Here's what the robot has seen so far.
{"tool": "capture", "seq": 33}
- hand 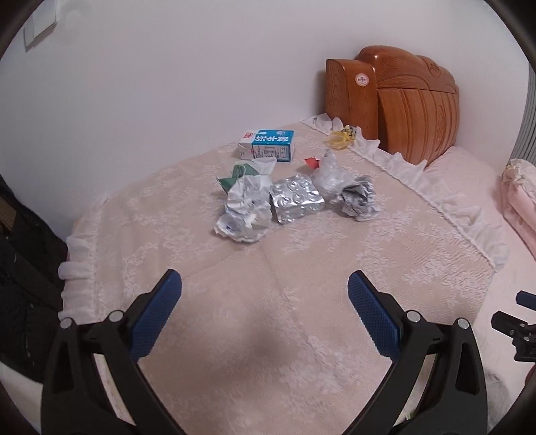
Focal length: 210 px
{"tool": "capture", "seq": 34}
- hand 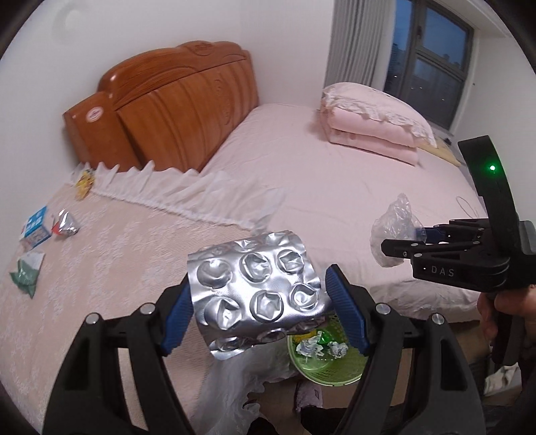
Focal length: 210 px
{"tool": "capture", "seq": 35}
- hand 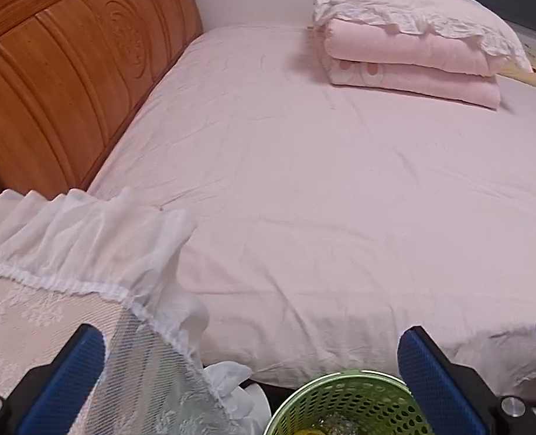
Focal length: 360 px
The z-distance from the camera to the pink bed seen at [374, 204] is 29.3 inches.
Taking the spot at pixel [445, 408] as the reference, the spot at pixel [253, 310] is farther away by 20.1 inches.
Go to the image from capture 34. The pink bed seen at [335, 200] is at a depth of 31.4 inches.
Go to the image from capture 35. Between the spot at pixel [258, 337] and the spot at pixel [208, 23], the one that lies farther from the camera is the spot at pixel [208, 23].
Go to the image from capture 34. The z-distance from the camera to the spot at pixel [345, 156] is 41.3 inches.
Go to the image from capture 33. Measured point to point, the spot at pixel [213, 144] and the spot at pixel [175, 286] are 16.7 inches apart.
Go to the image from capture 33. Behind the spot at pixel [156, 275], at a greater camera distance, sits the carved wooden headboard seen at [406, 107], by 10.4 inches.
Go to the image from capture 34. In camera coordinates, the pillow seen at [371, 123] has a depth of 37.2 inches.
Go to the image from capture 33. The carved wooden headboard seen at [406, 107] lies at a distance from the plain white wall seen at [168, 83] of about 28.6 inches.
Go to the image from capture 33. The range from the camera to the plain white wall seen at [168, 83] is 12.7 inches.
